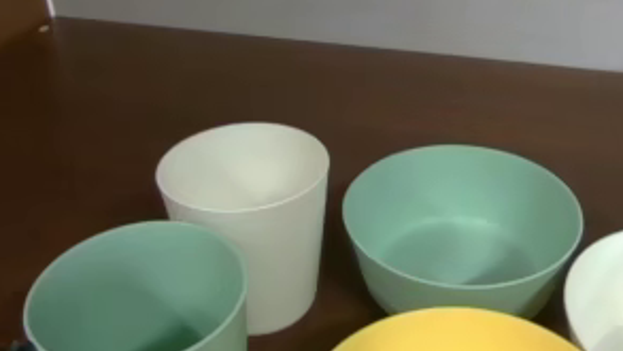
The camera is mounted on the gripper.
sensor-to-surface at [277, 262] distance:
31.8 centimeters
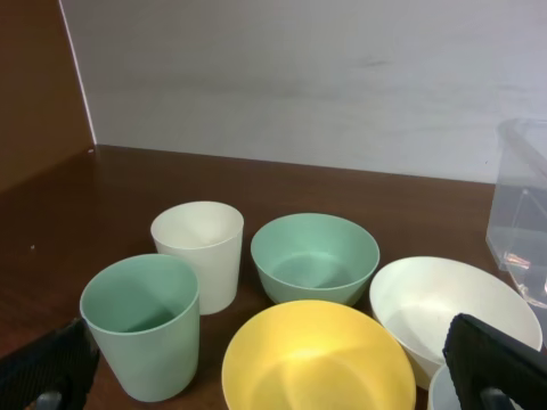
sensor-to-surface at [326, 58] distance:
55.6 centimeters
